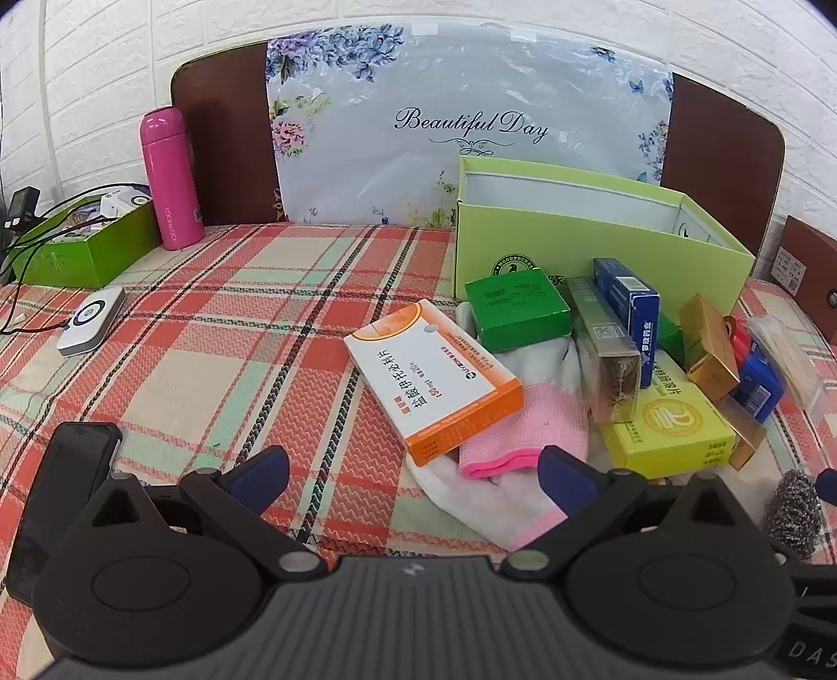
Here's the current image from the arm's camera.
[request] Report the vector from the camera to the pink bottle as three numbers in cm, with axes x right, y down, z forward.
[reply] [-31.3, -23.8, 38.0]
